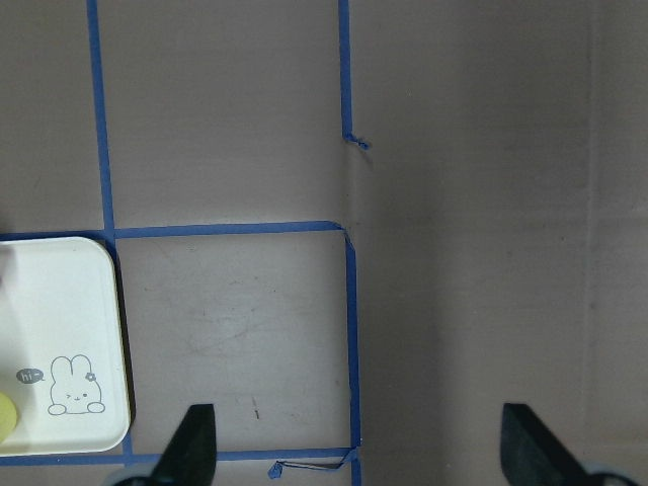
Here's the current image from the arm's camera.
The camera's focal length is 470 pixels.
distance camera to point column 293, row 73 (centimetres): 45.3
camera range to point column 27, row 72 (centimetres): 45.3
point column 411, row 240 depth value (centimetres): 47.0
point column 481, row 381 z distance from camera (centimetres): 48.5
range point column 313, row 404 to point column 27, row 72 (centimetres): 43.4
